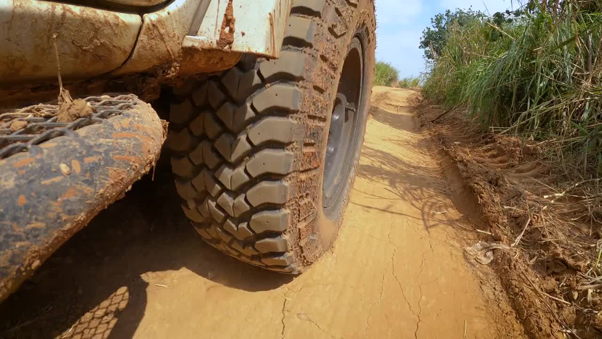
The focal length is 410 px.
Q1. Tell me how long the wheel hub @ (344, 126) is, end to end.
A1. 49.6 centimetres

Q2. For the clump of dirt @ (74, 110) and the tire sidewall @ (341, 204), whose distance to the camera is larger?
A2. the tire sidewall

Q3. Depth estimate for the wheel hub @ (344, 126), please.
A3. 124.6 centimetres

